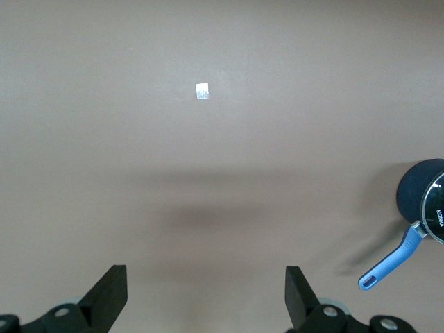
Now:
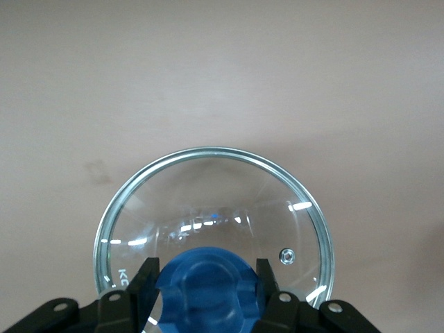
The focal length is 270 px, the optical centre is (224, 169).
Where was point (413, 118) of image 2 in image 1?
[387, 97]
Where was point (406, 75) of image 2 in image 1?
[388, 72]
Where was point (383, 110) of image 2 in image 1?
[370, 89]
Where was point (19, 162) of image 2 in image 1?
[161, 75]
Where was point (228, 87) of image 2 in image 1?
[287, 57]
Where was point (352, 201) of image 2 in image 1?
[342, 139]
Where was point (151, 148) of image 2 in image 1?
[236, 83]
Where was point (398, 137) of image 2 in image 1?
[376, 107]
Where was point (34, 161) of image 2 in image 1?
[169, 76]
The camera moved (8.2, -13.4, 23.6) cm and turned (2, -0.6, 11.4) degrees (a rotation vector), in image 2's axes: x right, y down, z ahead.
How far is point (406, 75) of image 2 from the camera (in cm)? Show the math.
In image 1: (388, 72)
Lens distortion: small
With the camera's turn undone = (388, 72) rotated by (-2, 0.6, -11.4) degrees = (368, 52)
Parallax in x = 368 - 406 = -38 px
Pixels from centre = 368 - 224 = 144 px
Depth = (focal length · move right - pixels from centre · move ahead) / parallax = (270 · 8.2 - 144 · 23.6) / (-38) = (2214 - 3398.4) / (-38) = -1184.4 / (-38) = 31.2 cm
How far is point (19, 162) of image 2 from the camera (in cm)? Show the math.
In image 1: (161, 75)
Lens distortion: small
With the camera's turn undone = (161, 75) rotated by (-2, 0.6, -11.4) degrees = (148, 99)
Parallax in x = 148 - 19 = 129 px
Pixels from centre = 148 - 224 = -76 px
Depth = (focal length · move right - pixels from centre · move ahead) / parallax = (270 · 8.2 - (-76) · 23.6) / 129 = (2214 - (-1793.6)) / 129 = 4007.6 / 129 = 31.1 cm
